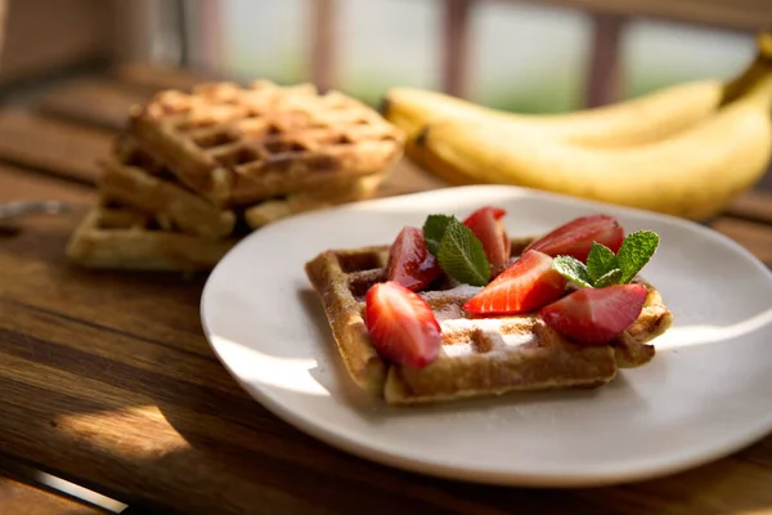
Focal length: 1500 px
<question>depth from camera for the banana located at (575, 124)
Report lengths in centimeters. Return JSON.</question>
<answer>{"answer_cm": 72.3}</answer>
<question>longest dimension the red strawberry slice located at (596, 313)
Report lengths in centimeters. Return JSON.</question>
<answer>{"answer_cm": 3.4}</answer>
<question>Exceeds 0.76cm in width: the red strawberry slice located at (596, 313)? Return JSON.</question>
<answer>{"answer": true}</answer>
<question>Give the depth of the square waffle located at (470, 339) relative to the camera. Report lengths in centimeters. Return JSON.</question>
<answer>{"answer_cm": 52.0}</answer>
<question>What's the biggest dimension of the square waffle located at (470, 339) (centimeters)? Return JSON.</question>
<answer>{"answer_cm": 10.9}</answer>
<question>Along its longest axis, how long is the mint sprig located at (610, 262) (centimeters)? Return JSON.</question>
<answer>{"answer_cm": 3.6}</answer>
<question>Need to know how long the stack of waffle located at (227, 171) is before moving on. Report lengths in centimeters. Return JSON.</question>
<answer>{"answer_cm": 14.4}</answer>
